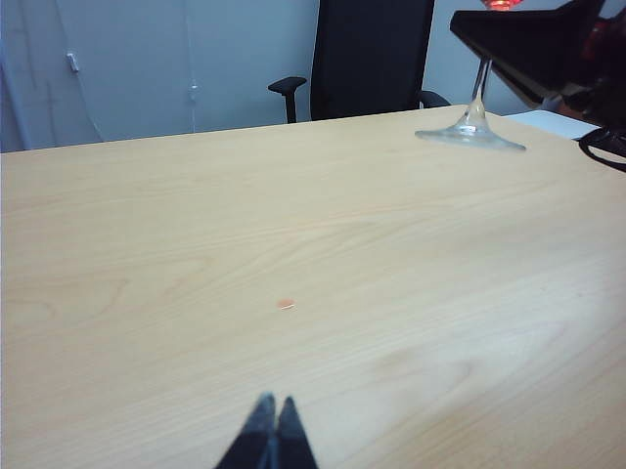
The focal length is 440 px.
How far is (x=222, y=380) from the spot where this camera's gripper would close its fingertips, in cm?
21.0

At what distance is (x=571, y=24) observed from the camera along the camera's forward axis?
250 millimetres

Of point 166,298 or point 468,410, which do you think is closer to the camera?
point 468,410

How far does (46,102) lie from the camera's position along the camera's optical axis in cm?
159.9

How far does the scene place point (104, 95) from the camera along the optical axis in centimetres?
167.3

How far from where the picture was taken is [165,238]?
0.44m

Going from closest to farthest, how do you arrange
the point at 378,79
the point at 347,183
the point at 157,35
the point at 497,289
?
1. the point at 497,289
2. the point at 347,183
3. the point at 157,35
4. the point at 378,79

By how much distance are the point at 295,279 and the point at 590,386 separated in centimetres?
23.1

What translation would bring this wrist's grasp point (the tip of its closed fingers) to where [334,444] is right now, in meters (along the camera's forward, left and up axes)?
(0.159, -0.016, -0.081)

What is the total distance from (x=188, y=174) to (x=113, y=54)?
1329 mm

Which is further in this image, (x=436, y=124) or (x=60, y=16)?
(x=60, y=16)

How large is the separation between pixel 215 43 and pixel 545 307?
1733 mm

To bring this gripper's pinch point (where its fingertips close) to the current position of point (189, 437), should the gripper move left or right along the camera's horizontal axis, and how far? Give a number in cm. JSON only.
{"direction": "left", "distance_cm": 6.6}

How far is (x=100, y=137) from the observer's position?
1735 millimetres

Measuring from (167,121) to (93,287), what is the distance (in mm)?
1599

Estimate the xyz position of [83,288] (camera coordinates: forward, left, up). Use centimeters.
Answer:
(36.6, 19.5, -4.3)

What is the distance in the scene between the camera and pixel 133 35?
5.336 ft

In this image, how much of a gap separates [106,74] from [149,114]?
0.20m

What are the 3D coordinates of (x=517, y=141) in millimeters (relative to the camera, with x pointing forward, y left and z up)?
(769, -339, 163)

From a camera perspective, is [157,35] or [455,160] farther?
[157,35]

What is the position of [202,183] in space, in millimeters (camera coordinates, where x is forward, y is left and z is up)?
(560, 149, 66)

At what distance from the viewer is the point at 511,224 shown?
50.0cm

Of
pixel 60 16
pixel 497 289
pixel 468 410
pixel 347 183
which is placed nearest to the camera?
pixel 468 410

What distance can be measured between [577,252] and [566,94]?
23.3 centimetres

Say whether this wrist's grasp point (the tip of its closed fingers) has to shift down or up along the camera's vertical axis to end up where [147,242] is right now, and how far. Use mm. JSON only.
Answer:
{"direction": "up", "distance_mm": 31}

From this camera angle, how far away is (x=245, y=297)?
1.196ft

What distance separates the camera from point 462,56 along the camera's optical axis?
226.0cm
